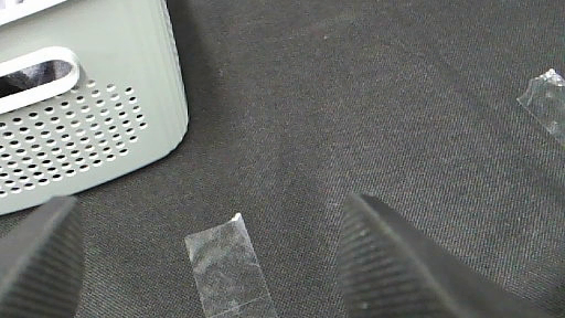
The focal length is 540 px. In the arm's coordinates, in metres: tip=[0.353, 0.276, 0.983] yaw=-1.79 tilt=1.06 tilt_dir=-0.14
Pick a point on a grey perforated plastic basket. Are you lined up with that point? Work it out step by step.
Grey perforated plastic basket: pixel (59, 149)
Where the gripper would land if lowered vertically: below the image
Offset right in the image ≈ -0.129 m
Offset up in the image ≈ 0.158 m
Image right, in the arm's axes = (cos(yaw), sin(yaw)) = (cos(-1.79), sin(-1.79)) = (-0.217, -0.976)
Image up, in the arm's axes = (-sin(yaw), cos(yaw)) = (0.976, -0.217)
Move = offset right × image right + offset up × image up = -0.129 × (-0.217, -0.976) + 0.158 × (0.976, -0.217) = (0.182, 0.092) m
New position = tip + move = (0.353, 0.276) + (0.182, 0.092) = (0.535, 0.368) m
Length of the move = √(0.182² + 0.092²) = 0.204 m
Lined up (within 0.02 m)? 0.204 ≥ 0.02, so no
